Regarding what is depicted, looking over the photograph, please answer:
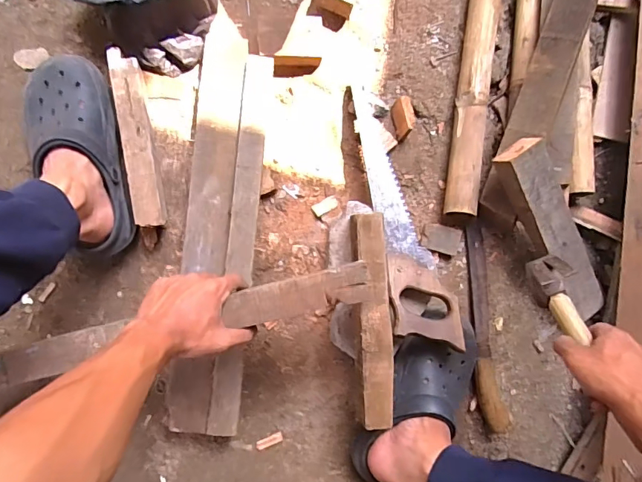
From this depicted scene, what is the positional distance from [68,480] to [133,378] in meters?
0.106

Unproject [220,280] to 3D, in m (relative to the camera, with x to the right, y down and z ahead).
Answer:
(-0.112, 0.044, 0.509)

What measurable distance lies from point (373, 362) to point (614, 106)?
58.3 cm

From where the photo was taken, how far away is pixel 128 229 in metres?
0.639

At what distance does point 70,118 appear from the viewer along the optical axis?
0.595m

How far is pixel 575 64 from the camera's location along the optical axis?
68.9 centimetres

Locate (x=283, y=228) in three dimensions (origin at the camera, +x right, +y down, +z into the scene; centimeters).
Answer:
(-5.8, -1.9, 70.8)

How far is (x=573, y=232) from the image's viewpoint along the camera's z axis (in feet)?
2.210

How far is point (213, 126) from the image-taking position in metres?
0.653

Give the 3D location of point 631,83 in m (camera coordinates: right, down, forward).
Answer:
(0.503, -0.255, 0.742)

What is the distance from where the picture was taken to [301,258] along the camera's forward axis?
2.309ft

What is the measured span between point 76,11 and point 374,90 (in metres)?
0.455

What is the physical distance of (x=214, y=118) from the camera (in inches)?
26.00

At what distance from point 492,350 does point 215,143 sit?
538mm

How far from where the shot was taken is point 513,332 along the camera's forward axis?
2.451 ft

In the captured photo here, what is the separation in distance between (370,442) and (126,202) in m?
0.477

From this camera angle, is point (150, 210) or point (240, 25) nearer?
point (150, 210)

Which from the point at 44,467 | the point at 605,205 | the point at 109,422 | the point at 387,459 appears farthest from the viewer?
the point at 605,205

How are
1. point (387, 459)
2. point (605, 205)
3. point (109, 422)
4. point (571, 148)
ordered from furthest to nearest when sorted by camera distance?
1. point (605, 205)
2. point (571, 148)
3. point (387, 459)
4. point (109, 422)

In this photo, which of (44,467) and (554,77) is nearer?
(44,467)

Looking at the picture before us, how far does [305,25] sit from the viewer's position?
68.4 centimetres

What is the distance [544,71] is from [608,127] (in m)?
0.175

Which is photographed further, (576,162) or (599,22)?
(599,22)
